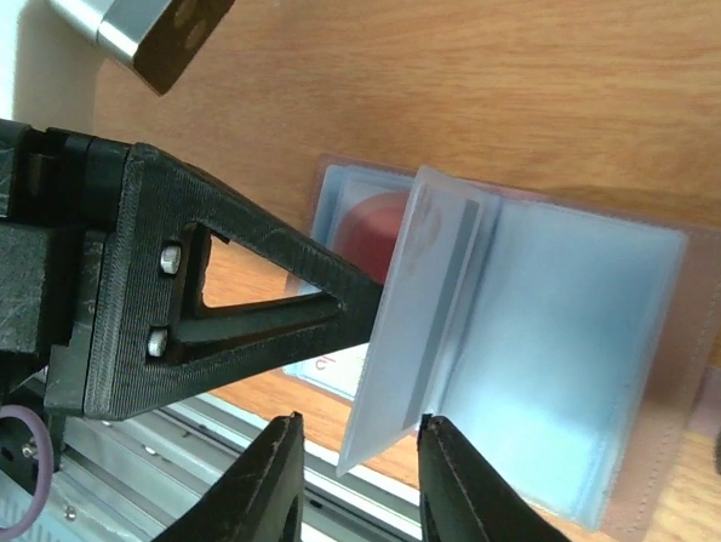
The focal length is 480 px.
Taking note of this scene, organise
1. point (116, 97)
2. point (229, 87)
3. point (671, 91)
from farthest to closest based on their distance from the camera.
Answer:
point (116, 97) > point (229, 87) > point (671, 91)

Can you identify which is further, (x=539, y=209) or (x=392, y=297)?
(x=539, y=209)

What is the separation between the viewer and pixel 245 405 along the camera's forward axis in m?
0.239

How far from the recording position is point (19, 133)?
0.092 meters

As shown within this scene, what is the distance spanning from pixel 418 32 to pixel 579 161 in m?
0.085

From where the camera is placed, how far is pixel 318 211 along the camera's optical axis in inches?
8.03

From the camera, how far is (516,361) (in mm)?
170

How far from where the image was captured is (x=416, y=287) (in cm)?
14.3

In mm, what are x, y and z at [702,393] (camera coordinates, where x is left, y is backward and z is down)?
(-108, -149, 39)

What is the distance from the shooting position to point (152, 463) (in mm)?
272

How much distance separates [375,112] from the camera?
0.205 metres

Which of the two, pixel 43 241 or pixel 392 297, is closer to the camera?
pixel 43 241

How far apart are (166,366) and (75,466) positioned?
25.3 centimetres

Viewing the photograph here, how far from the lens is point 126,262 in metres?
0.110

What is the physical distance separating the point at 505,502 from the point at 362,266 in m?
0.139

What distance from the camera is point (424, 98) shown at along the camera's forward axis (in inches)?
7.64

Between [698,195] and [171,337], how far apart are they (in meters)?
0.164

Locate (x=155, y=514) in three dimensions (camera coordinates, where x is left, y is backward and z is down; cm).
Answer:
(11.7, -26.9, 14.0)

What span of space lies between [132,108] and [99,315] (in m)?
0.215

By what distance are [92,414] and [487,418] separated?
0.421 feet

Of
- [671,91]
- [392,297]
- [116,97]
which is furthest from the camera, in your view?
[116,97]

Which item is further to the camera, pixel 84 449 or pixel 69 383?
pixel 84 449

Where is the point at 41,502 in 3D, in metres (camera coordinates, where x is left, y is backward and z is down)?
(0.185, -0.272, 0.134)
